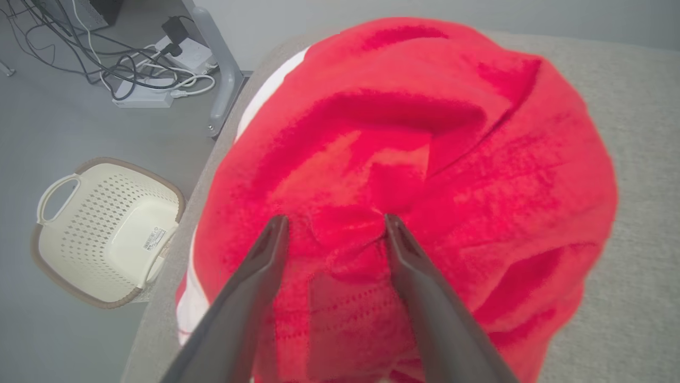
The grey metal leg at (226,78) has a depth from the camera of 67cm.
How much farther the surface at (106,19) is than the cream perforated basket at (105,234) from the camera: 35cm.
Looking through the camera, the surface at (559,34) is about 43cm away.
The surface at (143,207) sits 61cm from the camera.
The distance between the camera and the power strip at (145,94) comes out to 78cm.
The z-distance from the camera to the surface at (195,157) is 67cm.
Of the surface at (201,366) and the surface at (163,217), the one nearer the lens is the surface at (201,366).
